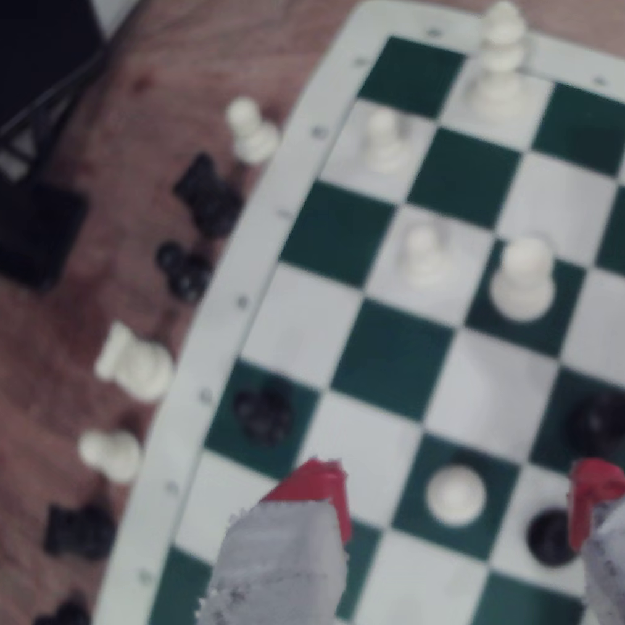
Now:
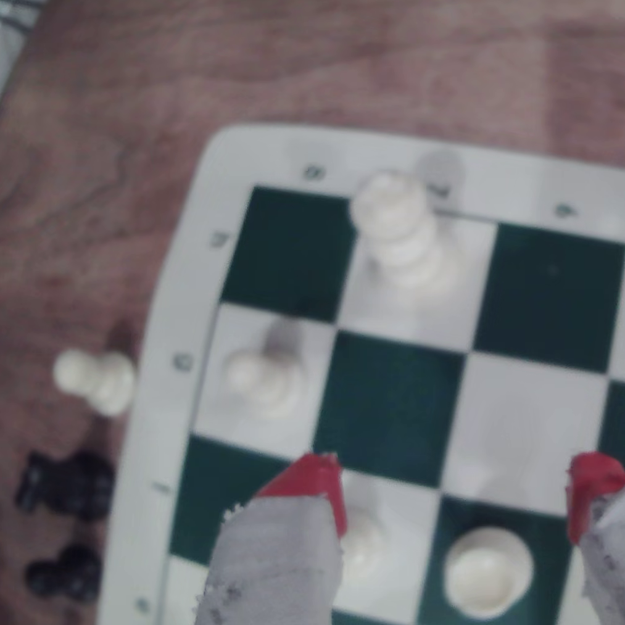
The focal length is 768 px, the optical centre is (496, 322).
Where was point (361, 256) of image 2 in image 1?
[462, 82]
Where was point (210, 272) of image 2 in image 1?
[349, 82]
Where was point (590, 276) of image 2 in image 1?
[612, 122]
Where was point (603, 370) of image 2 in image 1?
[614, 178]
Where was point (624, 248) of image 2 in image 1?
out of view
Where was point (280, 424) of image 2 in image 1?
[385, 179]
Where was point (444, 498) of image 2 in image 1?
[495, 239]
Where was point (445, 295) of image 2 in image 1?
[514, 117]
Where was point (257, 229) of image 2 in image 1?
[389, 61]
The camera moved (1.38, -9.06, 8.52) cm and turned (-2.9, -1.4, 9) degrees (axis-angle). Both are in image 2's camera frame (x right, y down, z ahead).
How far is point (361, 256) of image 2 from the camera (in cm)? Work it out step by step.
Same point in image 1: (462, 82)
Lens distortion: too large to triangulate
Depth ≈ 21.0 cm
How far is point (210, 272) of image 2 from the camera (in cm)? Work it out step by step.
Same point in image 1: (349, 82)
Lens distortion: too large to triangulate
Depth ≈ 21.0 cm
